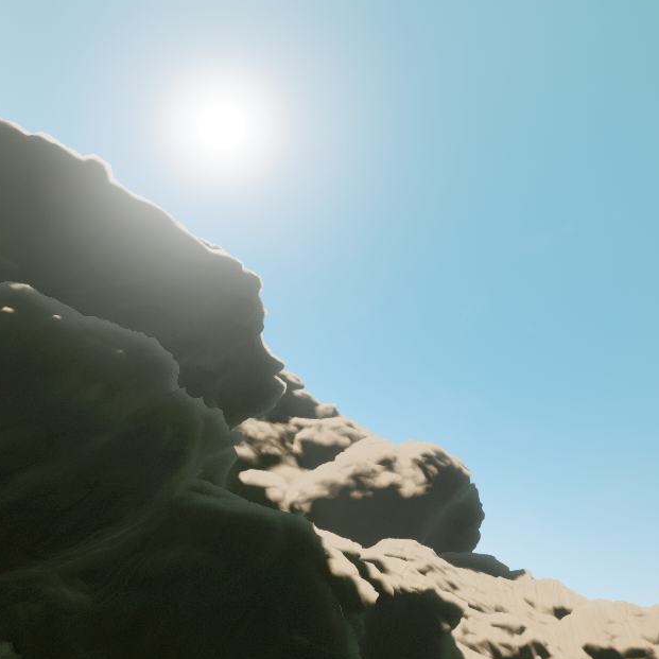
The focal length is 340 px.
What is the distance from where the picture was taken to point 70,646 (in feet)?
42.8

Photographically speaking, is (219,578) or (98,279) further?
(98,279)

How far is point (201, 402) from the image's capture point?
21.5 metres

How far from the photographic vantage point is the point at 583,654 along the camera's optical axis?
127 ft

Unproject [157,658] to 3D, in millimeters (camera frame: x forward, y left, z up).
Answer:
(14296, 7209, -13831)

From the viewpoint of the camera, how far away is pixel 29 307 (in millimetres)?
14599

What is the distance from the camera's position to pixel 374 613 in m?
24.7

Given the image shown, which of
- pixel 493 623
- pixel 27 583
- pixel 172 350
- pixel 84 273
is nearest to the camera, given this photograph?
pixel 27 583

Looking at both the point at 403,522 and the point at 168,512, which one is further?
the point at 403,522

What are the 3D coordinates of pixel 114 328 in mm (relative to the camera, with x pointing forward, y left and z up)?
(18572, 11699, 43)

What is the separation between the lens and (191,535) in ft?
58.7

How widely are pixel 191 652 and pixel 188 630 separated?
79 centimetres

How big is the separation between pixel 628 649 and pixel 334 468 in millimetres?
53040

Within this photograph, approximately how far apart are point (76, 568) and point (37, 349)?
10.9 metres

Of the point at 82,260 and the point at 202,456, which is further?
the point at 82,260

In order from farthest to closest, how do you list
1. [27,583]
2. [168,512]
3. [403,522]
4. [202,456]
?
[403,522]
[202,456]
[168,512]
[27,583]

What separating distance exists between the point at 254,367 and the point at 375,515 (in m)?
43.7

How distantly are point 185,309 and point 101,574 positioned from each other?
24.4 m

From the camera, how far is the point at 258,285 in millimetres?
46538

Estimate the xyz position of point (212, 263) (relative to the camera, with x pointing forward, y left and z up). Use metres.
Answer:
(40.45, 13.82, 7.78)

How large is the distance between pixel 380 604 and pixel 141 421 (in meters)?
21.6

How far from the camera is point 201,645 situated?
606 inches

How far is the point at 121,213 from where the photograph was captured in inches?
1384
